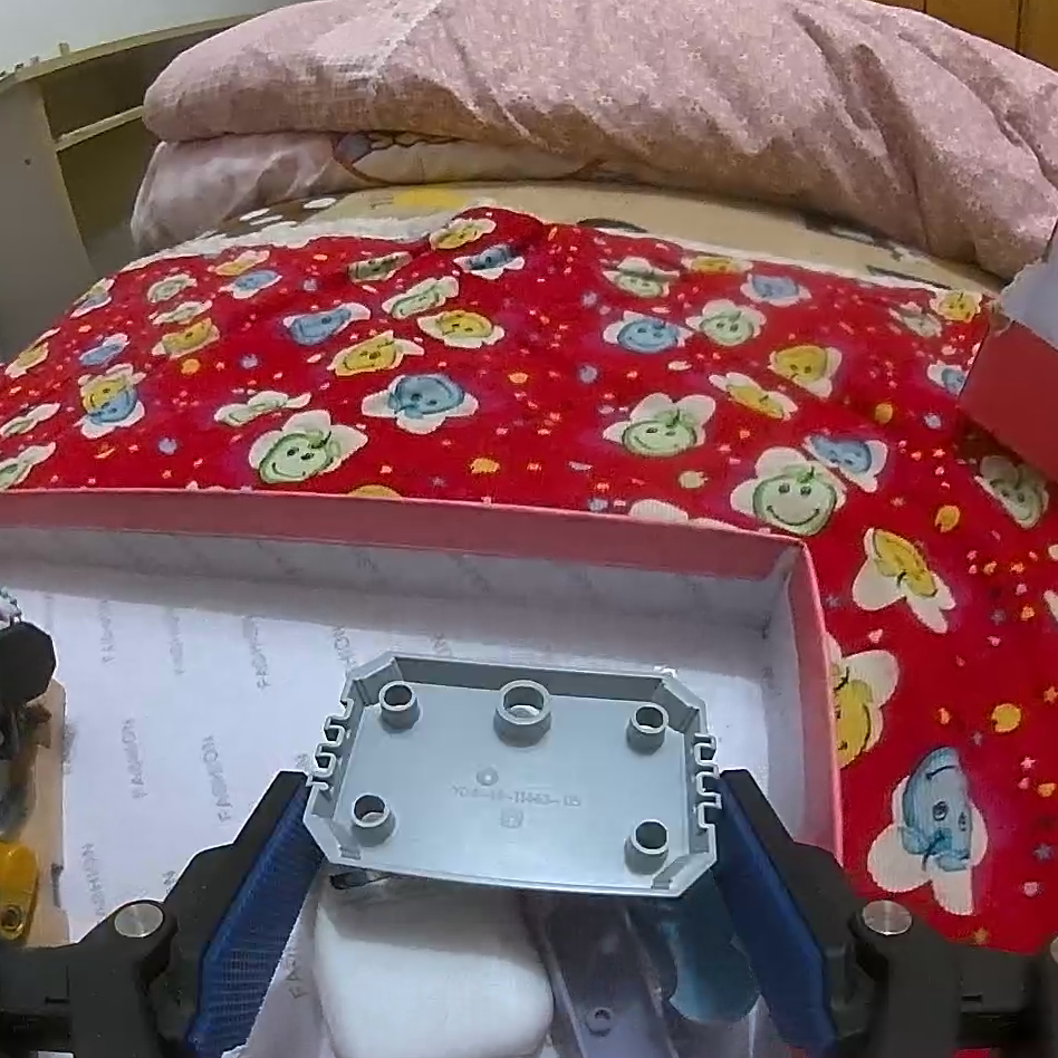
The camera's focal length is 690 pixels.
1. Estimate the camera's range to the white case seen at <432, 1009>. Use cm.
10.4 cm
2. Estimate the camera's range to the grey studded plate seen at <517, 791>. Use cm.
11.3 cm
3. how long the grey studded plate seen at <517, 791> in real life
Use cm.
6.9 cm
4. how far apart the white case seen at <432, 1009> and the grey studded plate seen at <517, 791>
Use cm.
4.2 cm
